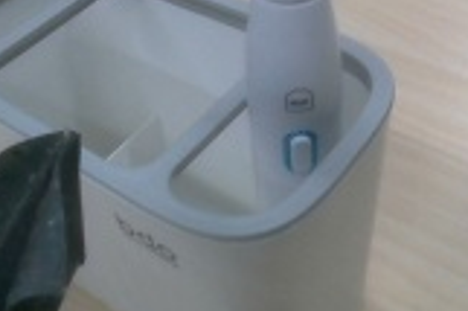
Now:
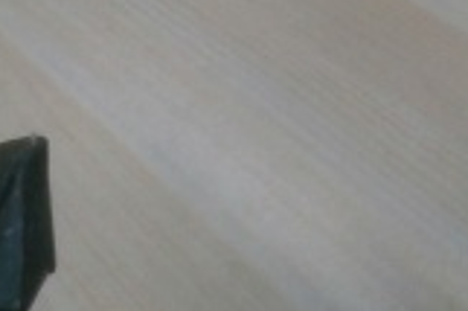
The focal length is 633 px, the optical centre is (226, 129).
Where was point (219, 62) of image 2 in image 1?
out of view
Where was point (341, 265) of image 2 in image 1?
out of view
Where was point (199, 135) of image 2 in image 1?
out of view
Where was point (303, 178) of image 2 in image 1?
out of view
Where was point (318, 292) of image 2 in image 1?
out of view
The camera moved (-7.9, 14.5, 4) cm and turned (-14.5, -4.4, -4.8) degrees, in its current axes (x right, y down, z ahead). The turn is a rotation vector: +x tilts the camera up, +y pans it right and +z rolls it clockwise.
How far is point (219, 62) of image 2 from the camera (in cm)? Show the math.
Match in image 1: out of view, so can't triangulate
Estimated depth ≈ 16.5 cm
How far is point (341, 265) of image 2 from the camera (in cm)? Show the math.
Match in image 1: out of view, so can't triangulate
Estimated depth ≈ 13.6 cm
